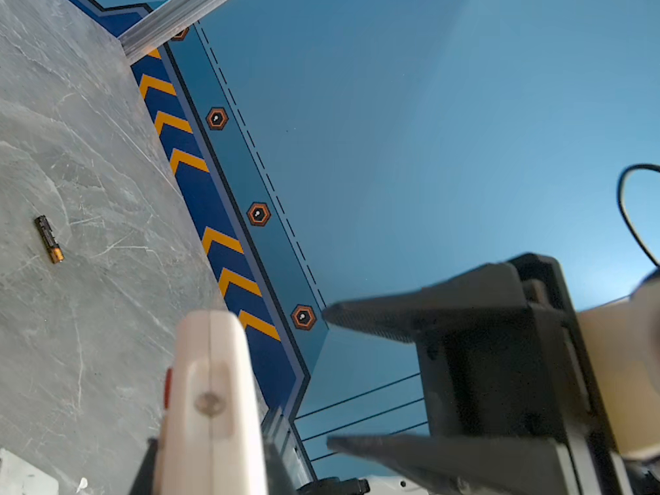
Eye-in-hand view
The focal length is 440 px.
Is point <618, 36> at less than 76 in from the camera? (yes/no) yes
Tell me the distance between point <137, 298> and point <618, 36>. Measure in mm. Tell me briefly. The estimated distance from point <618, 36> to point <137, 298> is 796 mm.
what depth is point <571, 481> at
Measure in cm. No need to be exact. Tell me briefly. The camera sees point <571, 481> at a depth of 19 cm.
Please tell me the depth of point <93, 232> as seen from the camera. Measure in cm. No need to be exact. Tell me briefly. From the lens, point <93, 232> is about 44 cm away.
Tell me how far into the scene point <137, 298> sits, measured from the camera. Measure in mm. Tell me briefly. Point <137, 298> has a depth from the camera of 483 mm.
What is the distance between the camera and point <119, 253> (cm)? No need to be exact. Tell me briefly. From the lens, point <119, 253> is about 48 cm away.
